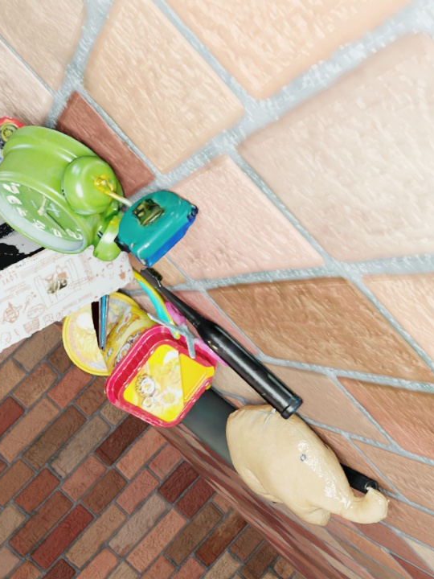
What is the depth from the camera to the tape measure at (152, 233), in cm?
54.1
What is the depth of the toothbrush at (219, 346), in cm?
75.3
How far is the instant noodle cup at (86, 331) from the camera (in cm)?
106.3
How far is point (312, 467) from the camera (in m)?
0.761
